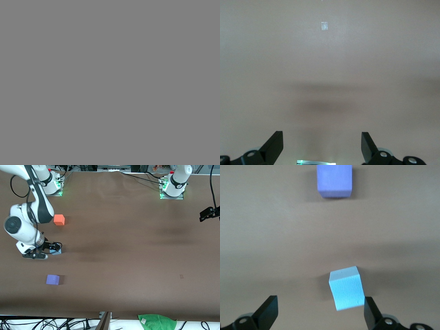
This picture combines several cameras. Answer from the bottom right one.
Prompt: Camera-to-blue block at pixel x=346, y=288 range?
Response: Maybe 27.8 centimeters.

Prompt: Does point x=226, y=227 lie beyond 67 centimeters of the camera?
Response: No.

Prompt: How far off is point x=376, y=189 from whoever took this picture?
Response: The camera is 30.3 centimeters from point x=376, y=189.

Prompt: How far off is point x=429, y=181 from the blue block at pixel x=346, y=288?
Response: Somewhere around 27.2 centimeters.

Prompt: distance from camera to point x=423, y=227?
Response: 30.9 centimeters from the camera.

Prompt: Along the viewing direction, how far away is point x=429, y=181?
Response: About 29.5 centimeters from the camera.

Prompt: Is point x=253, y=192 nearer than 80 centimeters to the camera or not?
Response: Yes.

